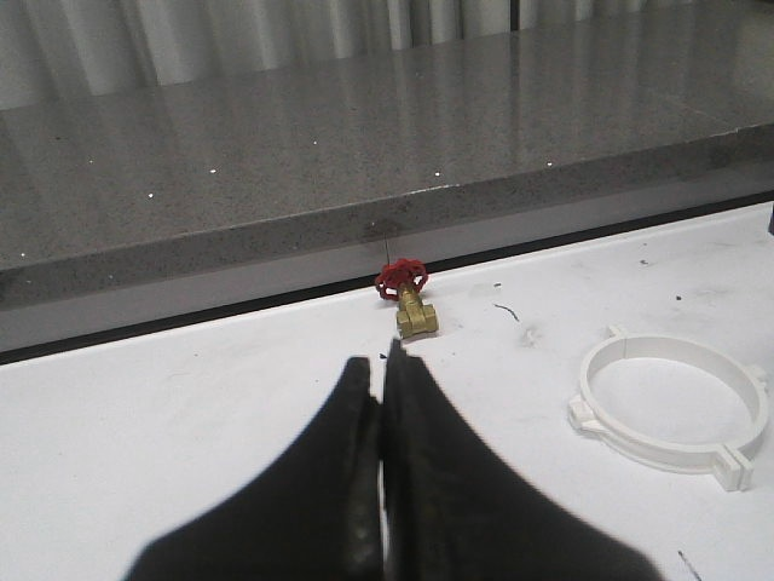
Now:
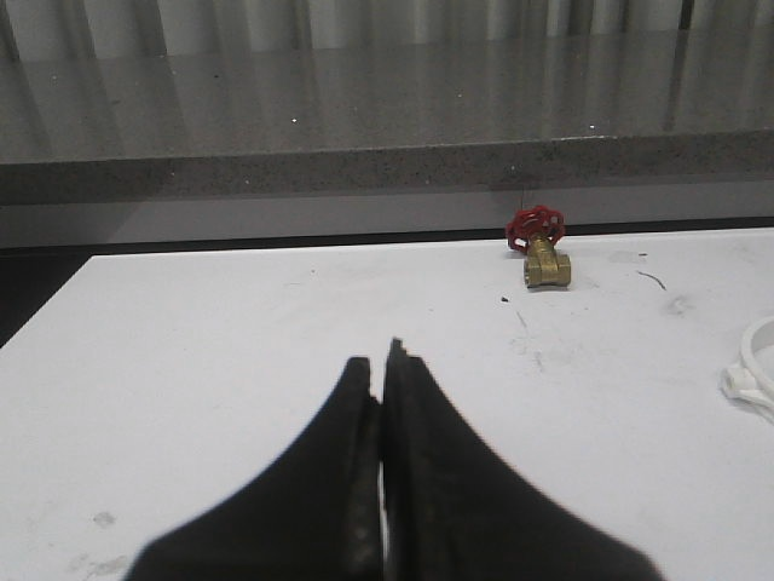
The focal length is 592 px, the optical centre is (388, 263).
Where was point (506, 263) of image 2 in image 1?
[379, 314]
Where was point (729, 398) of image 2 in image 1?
[576, 429]
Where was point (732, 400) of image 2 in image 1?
[578, 430]
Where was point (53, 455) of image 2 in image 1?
out of view
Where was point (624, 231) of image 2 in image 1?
[481, 261]
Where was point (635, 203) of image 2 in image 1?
[486, 236]
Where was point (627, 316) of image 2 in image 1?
[488, 356]
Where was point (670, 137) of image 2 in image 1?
[505, 178]
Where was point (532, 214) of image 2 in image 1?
[397, 267]
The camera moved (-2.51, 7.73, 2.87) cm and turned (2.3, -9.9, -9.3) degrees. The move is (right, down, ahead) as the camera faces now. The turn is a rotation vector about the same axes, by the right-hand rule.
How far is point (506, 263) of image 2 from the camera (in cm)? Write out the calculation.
Match in image 1: (379, 314)
Lens distortion: small
Without the rotation = (379, 314) rotated by (-2.3, 9.9, 9.3) degrees = (472, 345)
Disparity in y = 345 - 263 = 82 px
Pixels from centre = 345 - 263 = 82 px
Depth = (focal length * move down - pixels from centre * move ahead) / disparity = (592 * 7.73 - 82 * 2.87) / 82 = (4576.16 - 235.34) / 82 = 4340.82 / 82 = 52.9 cm
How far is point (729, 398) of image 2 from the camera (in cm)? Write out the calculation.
Match in image 1: (576, 429)
Lens distortion: small
Without the rotation = (576, 429) rotated by (-2.3, 9.9, 9.3) degrees = (665, 507)
Disparity in y = 507 - 398 = 109 px
Pixels from centre = 507 - 263 = 244 px
Depth = (focal length * move down - pixels from centre * move ahead) / disparity = (592 * 7.73 - 244 * 2.87) / 109 = (4576.16 - 700.28) / 109 = 3875.88 / 109 = 35.6 cm
